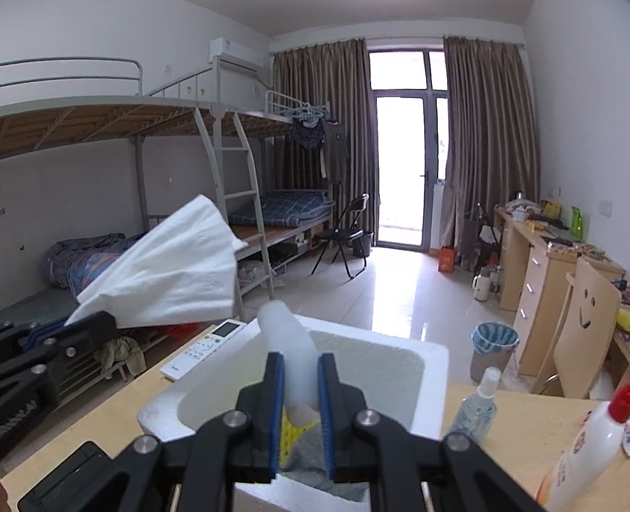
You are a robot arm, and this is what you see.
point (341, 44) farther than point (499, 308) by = 1.0 meters
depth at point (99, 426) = 0.3 meters
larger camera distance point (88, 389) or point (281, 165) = point (281, 165)
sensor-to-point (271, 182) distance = 3.9 meters
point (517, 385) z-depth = 1.2 meters
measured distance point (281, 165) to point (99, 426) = 3.9 meters
